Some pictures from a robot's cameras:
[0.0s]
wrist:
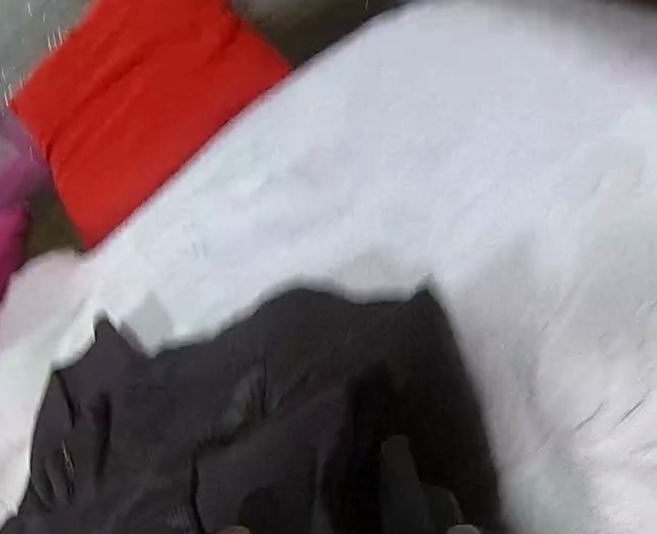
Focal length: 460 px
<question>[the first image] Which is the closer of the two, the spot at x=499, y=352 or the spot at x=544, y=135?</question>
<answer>the spot at x=499, y=352</answer>
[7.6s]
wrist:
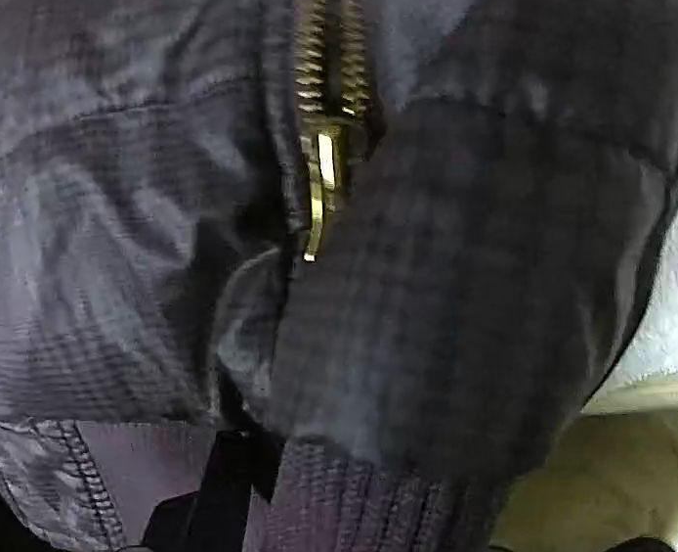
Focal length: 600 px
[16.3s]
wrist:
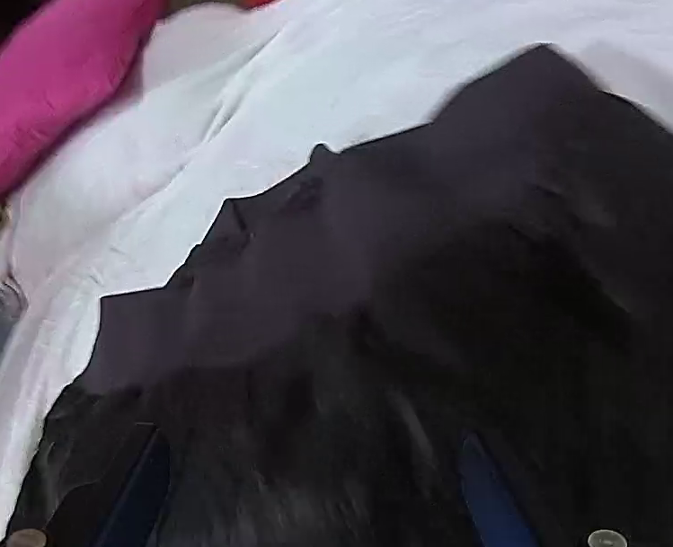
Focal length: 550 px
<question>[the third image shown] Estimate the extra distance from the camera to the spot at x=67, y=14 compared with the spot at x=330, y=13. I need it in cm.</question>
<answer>11.7 cm</answer>
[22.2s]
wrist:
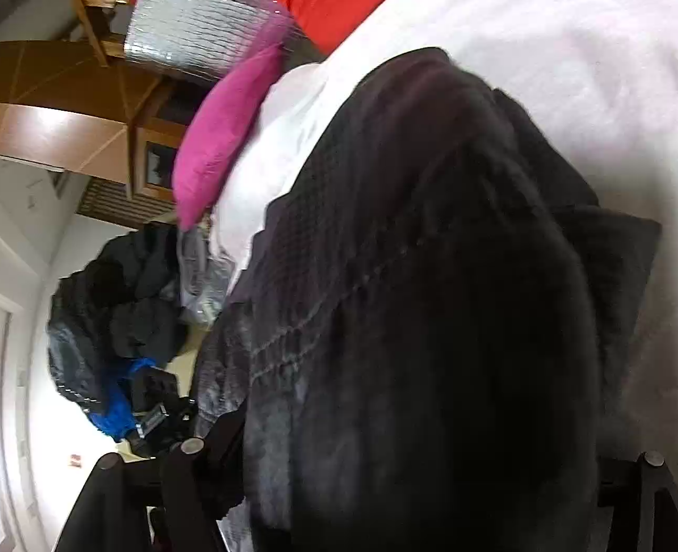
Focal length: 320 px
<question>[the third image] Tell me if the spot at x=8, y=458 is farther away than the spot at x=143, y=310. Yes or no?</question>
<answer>yes</answer>
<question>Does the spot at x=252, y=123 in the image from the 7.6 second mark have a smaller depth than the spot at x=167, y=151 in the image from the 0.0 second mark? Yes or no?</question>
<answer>yes</answer>
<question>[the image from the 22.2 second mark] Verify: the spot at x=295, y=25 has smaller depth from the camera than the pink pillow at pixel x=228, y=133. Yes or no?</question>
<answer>no</answer>
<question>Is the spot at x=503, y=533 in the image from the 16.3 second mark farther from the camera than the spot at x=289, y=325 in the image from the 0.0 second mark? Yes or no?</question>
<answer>no</answer>
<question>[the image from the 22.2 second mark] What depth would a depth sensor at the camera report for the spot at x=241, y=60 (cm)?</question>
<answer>78.1 cm</answer>
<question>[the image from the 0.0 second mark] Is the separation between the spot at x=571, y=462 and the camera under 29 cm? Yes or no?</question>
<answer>yes</answer>
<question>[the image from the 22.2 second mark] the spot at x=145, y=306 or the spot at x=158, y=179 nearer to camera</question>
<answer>the spot at x=145, y=306</answer>
